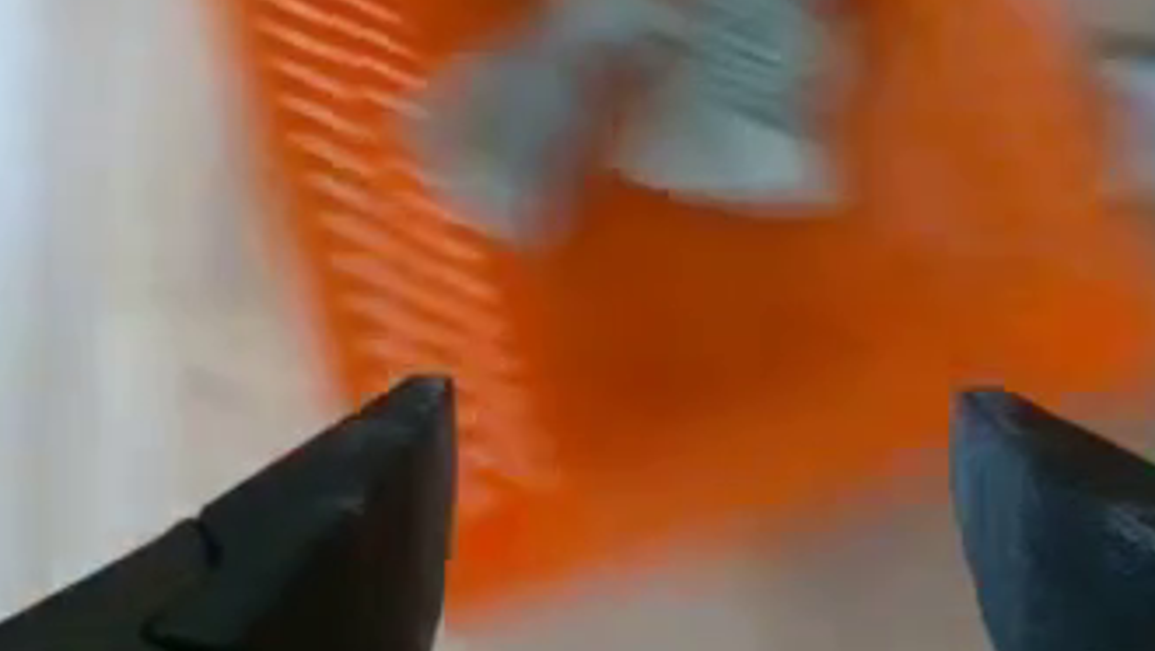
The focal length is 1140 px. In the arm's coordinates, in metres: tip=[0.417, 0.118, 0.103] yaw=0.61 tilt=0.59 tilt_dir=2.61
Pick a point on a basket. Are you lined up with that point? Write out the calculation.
Basket: at (708, 362)
Spot straight below the gripper: (803, 449)
Gap right in the picture ~ -0.020 m
Gap up in the picture ~ 0.017 m
Picture right, in the arm's axes = (cos(yaw), sin(yaw)) = (cos(0.61), sin(0.61)) = (0.820, 0.573)
Picture up, in the arm's axes = (-sin(yaw), cos(yaw)) = (-0.573, 0.820)
Move = gap right * picture right + gap up * picture up = -0.020 * (0.820, 0.573) + 0.017 * (-0.573, 0.820) = (-0.026, 0.002) m
New position = tip + move = (0.417, 0.118) + (-0.026, 0.002) = (0.391, 0.120) m
Distance to move = sqrt((-0.026)**2 + 0.002**2) = 0.026 m
Lined up (within 0.02 m)? 0.026 >= 0.02, so no
